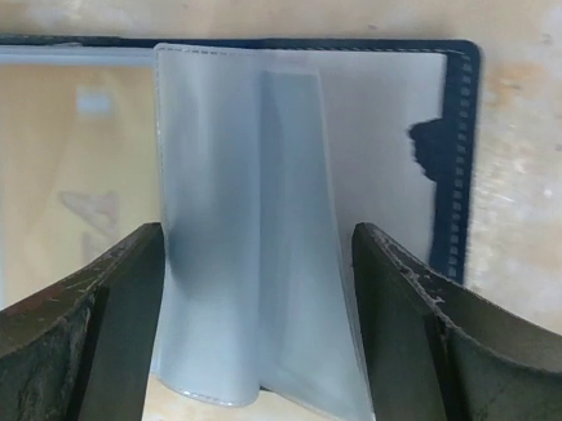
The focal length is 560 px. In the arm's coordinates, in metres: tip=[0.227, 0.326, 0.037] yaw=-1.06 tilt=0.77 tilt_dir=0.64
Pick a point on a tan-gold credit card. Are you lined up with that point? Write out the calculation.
Tan-gold credit card: pixel (72, 111)
Where the gripper would land if lowered vertically: (258, 234)
Error right in the picture: about -0.055 m
Error up in the picture: about 0.033 m
Picture right, in the arm's axes = (cos(yaw), sin(yaw)) = (cos(-1.06), sin(-1.06)) = (0.489, -0.872)
Picture up, in the arm's axes = (-sin(yaw), cos(yaw)) = (0.872, 0.489)
Move = error right * picture right + error up * picture up = -0.055 * (0.489, -0.872) + 0.033 * (0.872, 0.489) = (0.002, 0.064) m
New position = tip + move = (0.227, 0.326) + (0.002, 0.064) = (0.229, 0.390) m
Length of the move = sqrt(0.002^2 + 0.064^2) = 0.064 m
Lined up (within 0.02 m)? 0.064 >= 0.02, so no
